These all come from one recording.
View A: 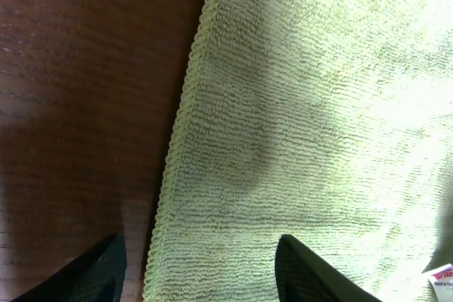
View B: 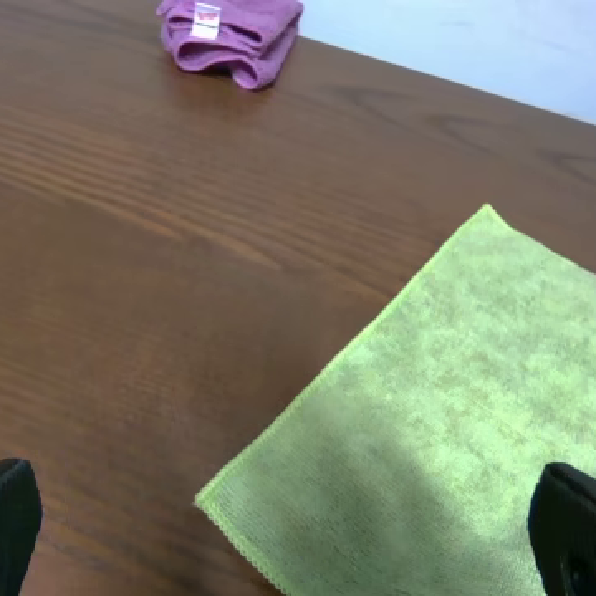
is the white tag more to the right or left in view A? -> right
